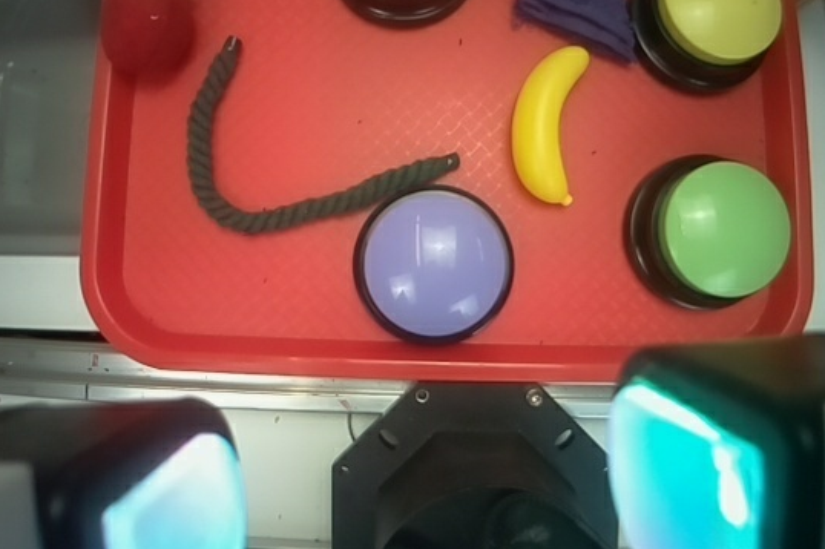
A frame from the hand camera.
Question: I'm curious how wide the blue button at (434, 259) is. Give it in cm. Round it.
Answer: About 8 centimetres.

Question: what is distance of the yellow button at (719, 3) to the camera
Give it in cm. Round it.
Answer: About 26 centimetres.

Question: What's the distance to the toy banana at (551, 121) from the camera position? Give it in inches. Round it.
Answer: About 11 inches.

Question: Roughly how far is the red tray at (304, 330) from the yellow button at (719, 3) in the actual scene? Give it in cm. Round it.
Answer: About 29 centimetres.

